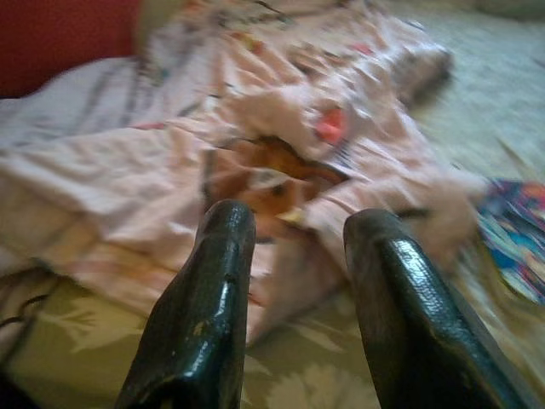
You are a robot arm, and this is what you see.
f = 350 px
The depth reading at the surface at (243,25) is 89.0 cm.
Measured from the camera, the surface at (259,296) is 28.9 cm away.
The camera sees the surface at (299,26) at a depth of 92.5 cm.
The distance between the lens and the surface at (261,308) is 26.4 cm.
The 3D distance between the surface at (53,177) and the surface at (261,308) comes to 21.7 cm.
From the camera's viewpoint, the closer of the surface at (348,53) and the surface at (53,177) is the surface at (53,177).
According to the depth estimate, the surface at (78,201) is 30.3 cm from the camera.
